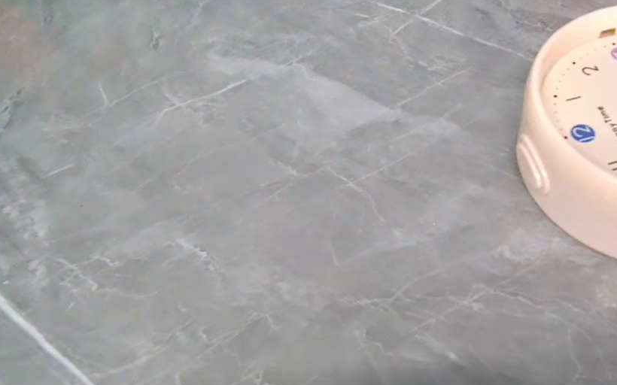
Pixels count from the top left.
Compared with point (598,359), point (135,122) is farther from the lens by 5.1 inches.
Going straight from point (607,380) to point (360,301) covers 3.9 inches.
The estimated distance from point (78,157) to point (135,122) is 1.3 inches.
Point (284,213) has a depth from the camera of 9.6 inches.
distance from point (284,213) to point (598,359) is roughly 5.8 inches
